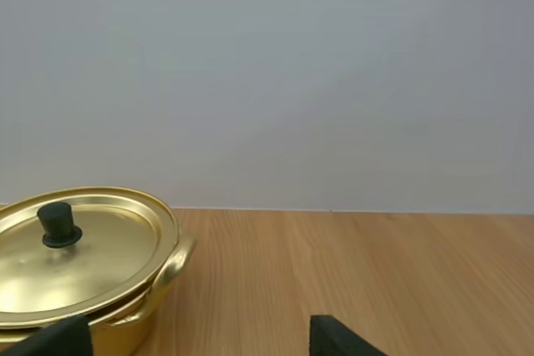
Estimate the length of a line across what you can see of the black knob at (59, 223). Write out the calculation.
Actual span ≈ 3.2 cm
Endpoints: (54, 203), (65, 247)
Span in pixels = sqrt((65 - 54)^2 + (247 - 203)^2) = 45 px
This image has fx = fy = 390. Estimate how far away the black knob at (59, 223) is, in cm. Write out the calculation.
Distance = focal length * actual span / span in pixels = 390 * 3.2 / 45 = 27.7 cm
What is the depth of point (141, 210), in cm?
33.1
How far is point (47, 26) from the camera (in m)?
0.38
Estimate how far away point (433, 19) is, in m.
0.39
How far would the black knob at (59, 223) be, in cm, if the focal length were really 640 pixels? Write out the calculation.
Distance = focal length * actual span / span in pixels = 640 * 3.2 / 45 = 45.5 cm
